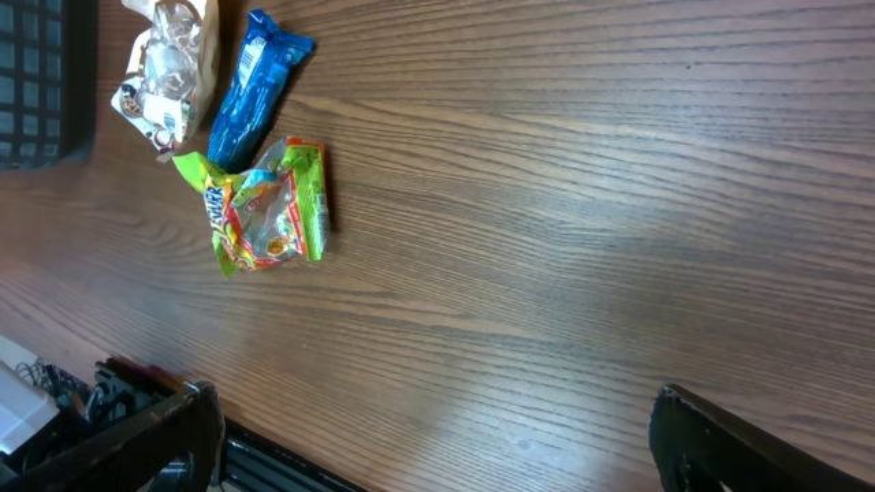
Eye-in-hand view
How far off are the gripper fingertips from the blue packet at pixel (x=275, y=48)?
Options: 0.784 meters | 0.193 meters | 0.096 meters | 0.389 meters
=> 0.389 meters
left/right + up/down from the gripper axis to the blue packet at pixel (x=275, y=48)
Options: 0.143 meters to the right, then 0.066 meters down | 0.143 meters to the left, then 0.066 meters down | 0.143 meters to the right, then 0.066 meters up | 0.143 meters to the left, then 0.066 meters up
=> 0.143 meters to the left, then 0.066 meters up
